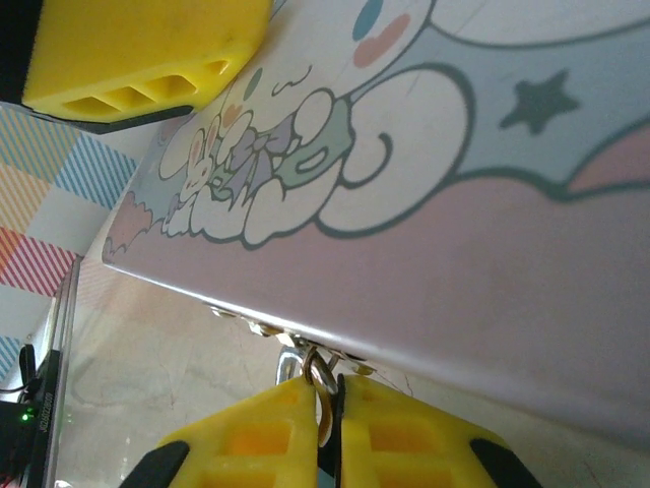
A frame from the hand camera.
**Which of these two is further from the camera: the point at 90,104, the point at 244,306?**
the point at 90,104

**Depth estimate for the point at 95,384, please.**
about 310 mm

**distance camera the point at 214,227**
about 68 mm

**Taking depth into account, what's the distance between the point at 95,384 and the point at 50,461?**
about 73 mm

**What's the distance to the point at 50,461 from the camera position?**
about 313 mm

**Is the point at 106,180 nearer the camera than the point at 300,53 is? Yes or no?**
no

